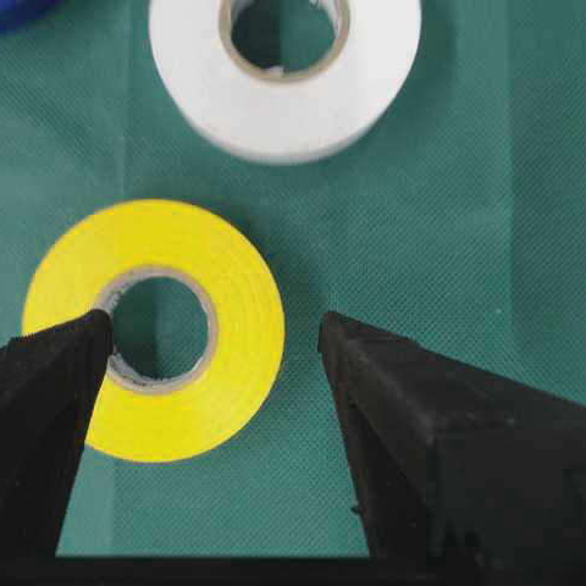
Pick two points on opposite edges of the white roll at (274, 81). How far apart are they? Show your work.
Actual size: about 6.7 cm
Edge pixels: (164, 81), (404, 81)
Size in pixels = 404 - 164 = 240 px
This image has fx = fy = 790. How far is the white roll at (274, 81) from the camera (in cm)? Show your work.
Distance from the camera = focal length * actual size / size in pixels = 790 * 6.7 / 240 = 22.1 cm
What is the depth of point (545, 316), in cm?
23.3
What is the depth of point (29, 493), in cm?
12.1
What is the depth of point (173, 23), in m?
0.223
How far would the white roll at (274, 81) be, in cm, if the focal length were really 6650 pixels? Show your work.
Distance from the camera = focal length * actual size / size in pixels = 6650 * 6.7 / 240 = 185.6 cm
